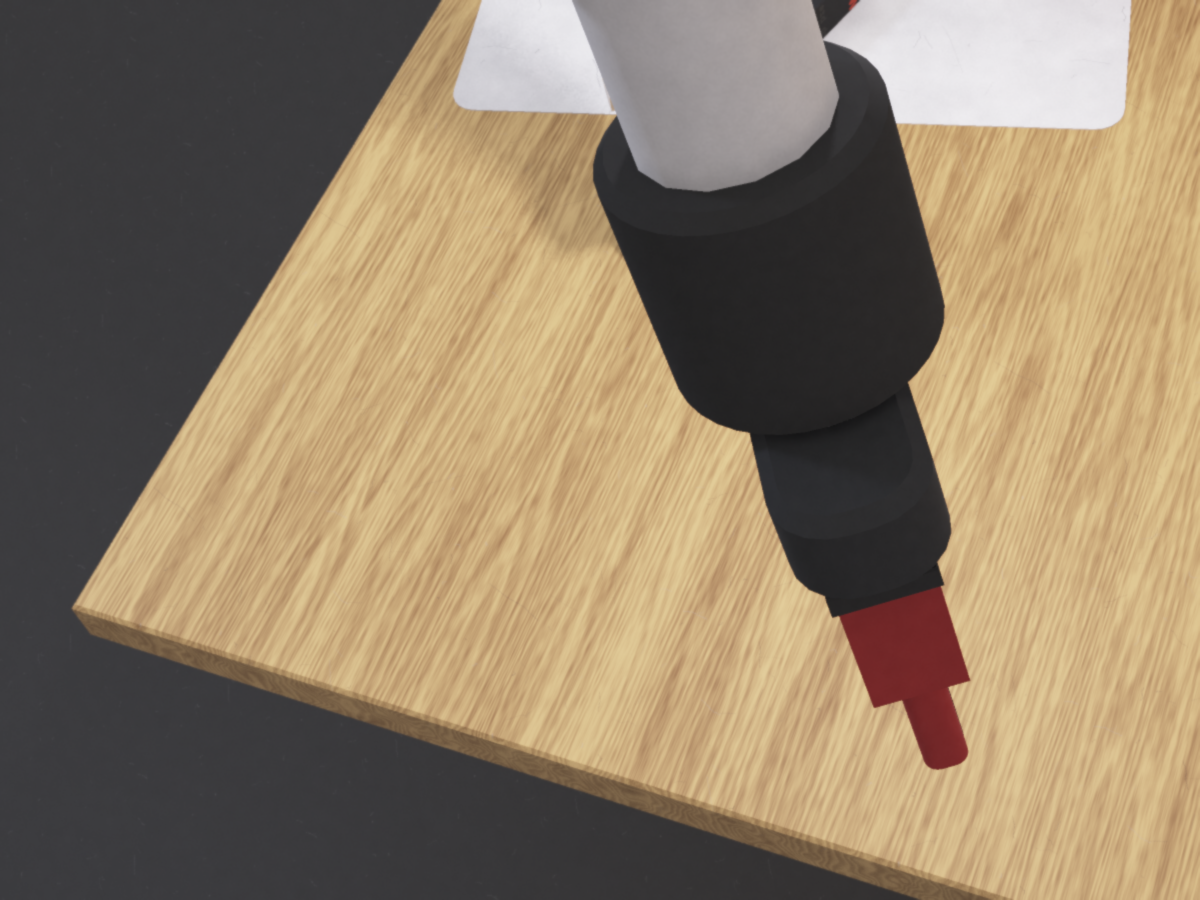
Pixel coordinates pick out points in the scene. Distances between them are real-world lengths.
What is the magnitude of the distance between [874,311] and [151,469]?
164.3cm

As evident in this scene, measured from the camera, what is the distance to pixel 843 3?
1071 mm

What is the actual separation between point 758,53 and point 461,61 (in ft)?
2.604

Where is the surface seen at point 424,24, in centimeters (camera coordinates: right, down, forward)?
(-20.2, -49.1, 224.2)

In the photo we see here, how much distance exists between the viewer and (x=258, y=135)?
2181mm

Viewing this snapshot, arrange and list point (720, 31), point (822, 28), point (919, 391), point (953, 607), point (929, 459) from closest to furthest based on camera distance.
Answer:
point (720, 31) → point (929, 459) → point (953, 607) → point (919, 391) → point (822, 28)

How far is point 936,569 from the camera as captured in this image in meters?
0.388

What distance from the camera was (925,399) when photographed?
92.8cm

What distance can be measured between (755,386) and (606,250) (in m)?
0.640

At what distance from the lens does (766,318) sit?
0.364m

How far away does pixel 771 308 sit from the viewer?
36.3cm

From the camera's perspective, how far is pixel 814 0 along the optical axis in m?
1.054

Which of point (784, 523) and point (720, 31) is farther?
point (784, 523)

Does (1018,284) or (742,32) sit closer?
(742,32)

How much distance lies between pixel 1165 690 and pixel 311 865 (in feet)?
3.293

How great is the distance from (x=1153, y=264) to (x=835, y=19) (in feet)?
0.776

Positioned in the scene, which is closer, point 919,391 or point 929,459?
point 929,459

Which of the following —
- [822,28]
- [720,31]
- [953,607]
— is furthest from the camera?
[822,28]

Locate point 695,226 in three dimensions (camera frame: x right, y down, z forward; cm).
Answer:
(1.7, -4.0, 35.2)

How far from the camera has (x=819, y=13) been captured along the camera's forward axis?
1.055 meters

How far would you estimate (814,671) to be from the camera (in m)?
0.855

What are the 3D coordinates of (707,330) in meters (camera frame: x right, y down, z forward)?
(0.021, -0.023, 0.371)

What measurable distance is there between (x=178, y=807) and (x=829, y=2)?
0.996 meters
